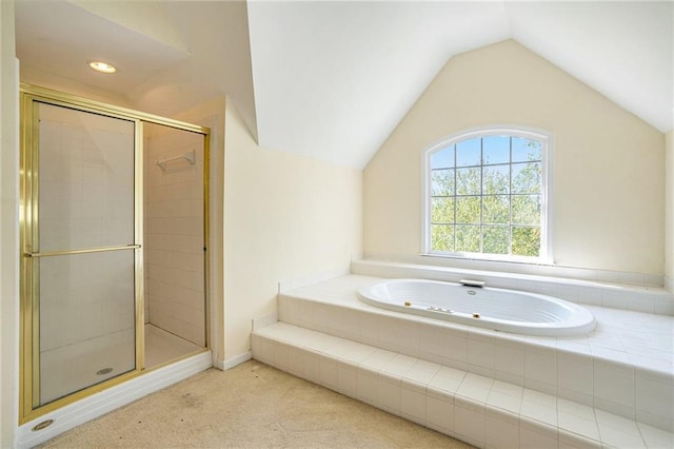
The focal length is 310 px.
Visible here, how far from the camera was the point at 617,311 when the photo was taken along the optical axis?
234 cm

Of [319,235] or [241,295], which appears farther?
[319,235]

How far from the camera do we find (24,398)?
5.20ft

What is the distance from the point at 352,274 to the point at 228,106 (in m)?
2.26

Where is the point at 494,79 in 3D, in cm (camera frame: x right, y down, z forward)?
(157, -144, 306)

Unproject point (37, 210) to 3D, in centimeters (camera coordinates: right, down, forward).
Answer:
(-170, -8, 175)

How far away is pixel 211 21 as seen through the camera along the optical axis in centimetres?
191

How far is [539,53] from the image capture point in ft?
9.15

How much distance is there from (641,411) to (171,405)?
2.53 meters

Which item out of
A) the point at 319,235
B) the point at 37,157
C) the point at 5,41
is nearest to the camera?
the point at 5,41

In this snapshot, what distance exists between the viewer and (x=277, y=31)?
6.29 feet

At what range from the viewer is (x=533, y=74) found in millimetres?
2885

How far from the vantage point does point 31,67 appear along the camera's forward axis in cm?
231

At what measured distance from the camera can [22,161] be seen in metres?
1.61

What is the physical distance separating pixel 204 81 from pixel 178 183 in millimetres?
927

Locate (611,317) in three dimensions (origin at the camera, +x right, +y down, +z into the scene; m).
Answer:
(1.96, 0.67, 2.20)

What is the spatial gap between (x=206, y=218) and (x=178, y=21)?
1355mm

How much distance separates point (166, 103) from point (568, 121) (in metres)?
3.57

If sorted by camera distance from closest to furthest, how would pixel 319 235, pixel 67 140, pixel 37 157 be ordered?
pixel 37 157 < pixel 67 140 < pixel 319 235

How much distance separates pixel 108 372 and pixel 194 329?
0.63 metres

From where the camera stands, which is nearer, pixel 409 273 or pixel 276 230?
pixel 276 230

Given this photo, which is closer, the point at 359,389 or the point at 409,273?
the point at 359,389

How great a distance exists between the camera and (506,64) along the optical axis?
3002 millimetres
